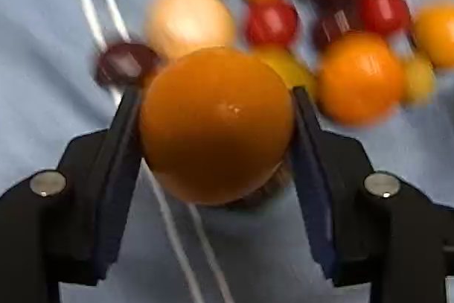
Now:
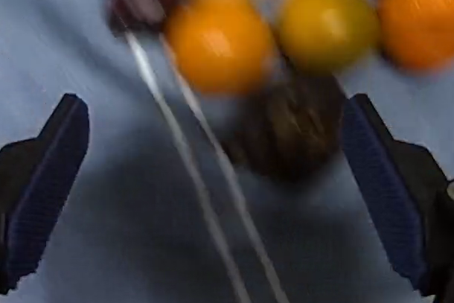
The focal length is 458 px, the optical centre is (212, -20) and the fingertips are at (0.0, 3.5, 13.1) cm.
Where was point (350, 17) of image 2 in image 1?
[293, 78]
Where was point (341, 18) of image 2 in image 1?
[284, 82]
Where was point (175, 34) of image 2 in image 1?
[149, 88]
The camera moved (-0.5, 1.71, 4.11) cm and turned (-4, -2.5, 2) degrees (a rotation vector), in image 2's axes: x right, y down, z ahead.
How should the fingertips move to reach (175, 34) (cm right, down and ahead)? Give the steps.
Same point in image 1: (149, 88)
Lens distortion: too large to triangulate
Depth by eye ≈ 16.9 cm
Right of the camera = (x - centre x) · depth / focal length = (175 - 212) · 16.9 / 458 = -1.4 cm
Down from the camera = (y - centre y) · depth / focal length = (34 - (-20)) · 16.9 / 458 = 2.0 cm
Offset = (right, down, depth) - fingertips = (-1.4, 2.0, 16.9) - (0.0, 3.5, 13.1) = (-1.4, -1.5, 3.8) cm
Is that point where the fingertips would close? no
